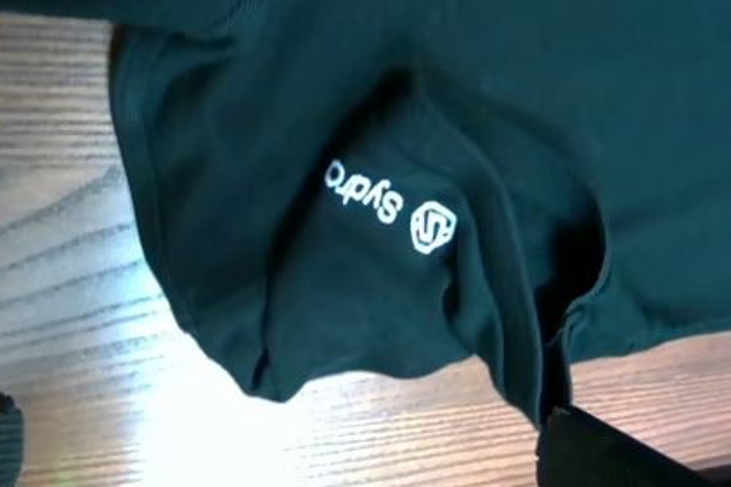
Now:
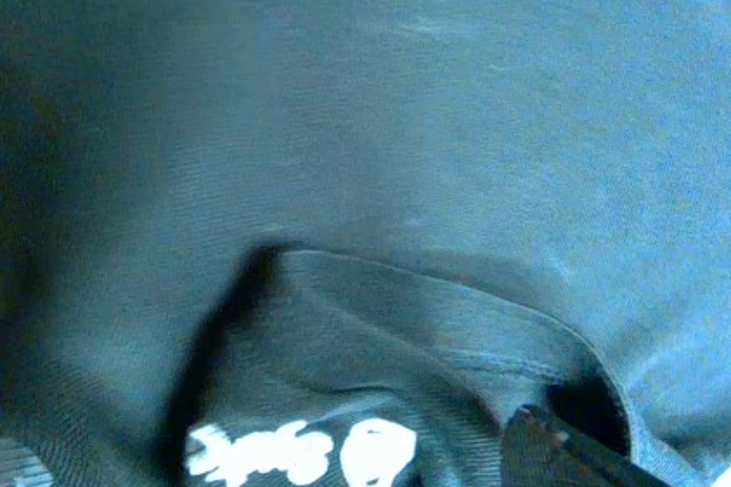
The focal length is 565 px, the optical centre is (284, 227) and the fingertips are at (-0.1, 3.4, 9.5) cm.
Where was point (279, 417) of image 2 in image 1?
[379, 170]
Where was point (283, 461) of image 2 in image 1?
[375, 202]
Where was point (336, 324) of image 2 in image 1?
[435, 123]
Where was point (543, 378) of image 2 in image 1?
[556, 218]
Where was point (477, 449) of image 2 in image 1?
[499, 247]
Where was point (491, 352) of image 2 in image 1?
[526, 185]
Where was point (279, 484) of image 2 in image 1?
[370, 216]
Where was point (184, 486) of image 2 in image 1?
[321, 191]
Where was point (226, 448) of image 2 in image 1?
[345, 177]
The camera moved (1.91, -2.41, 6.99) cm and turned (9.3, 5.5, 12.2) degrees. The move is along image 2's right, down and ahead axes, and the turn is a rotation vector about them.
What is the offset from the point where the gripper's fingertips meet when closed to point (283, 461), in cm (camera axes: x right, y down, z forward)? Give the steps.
In image 1: (375, 202)
Lens distortion: small
With the camera's turn undone = (375, 202) rotated by (-9.3, -5.5, -12.2) degrees = (323, 280)
Parallax in y = 280 - 461 = -181 px
Pixels from centre = 280 - 227 = 53 px
Depth = (focal length · move down - pixels from centre · move ahead) / parallax = (565 · (-2.41) - 53 · 6.99) / (-181) = (-1361.65 - 370.47) / (-181) = -1732.12 / (-181) = 9.6 cm
Right of the camera = (x - centre x) · depth / focal length = (283 - 284) · 9.6 / 565 = 0.0 cm
Down from the camera = (y - centre y) · depth / focal length = (461 - 227) · 9.6 / 565 = 4.0 cm
From the fingertips = (right, down, depth) - fingertips = (0.0, 4.0, 9.6) - (-0.1, 3.4, 9.5) = (0.1, 0.6, 0.1) cm
If I closed now, would that point be between the fingertips? yes
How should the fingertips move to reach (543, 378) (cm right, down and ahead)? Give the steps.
In image 1: (556, 218)
Lens distortion: small
With the camera's turn undone = (556, 218) rotated by (-9.3, -5.5, -12.2) degrees = (495, 258)
Parallax in y = 258 - 378 = -120 px
Pixels from centre = 258 - 227 = 31 px
Depth = (focal length · move down - pixels from centre · move ahead) / parallax = (565 · (-2.41) - 31 · 6.99) / (-120) = (-1361.65 - 216.69) / (-120) = -1578.34 / (-120) = 13.2 cm
Right of the camera = (x - centre x) · depth / focal length = (543 - 284) · 13.2 / 565 = 6.1 cm
Down from the camera = (y - centre y) · depth / focal length = (378 - 227) · 13.2 / 565 = 3.5 cm
From the fingertips = (right, down, depth) - fingertips = (6.1, 3.5, 13.2) - (-0.1, 3.4, 9.5) = (6.2, 0.1, 3.7) cm
If I closed now, would that point be between the fingertips? no
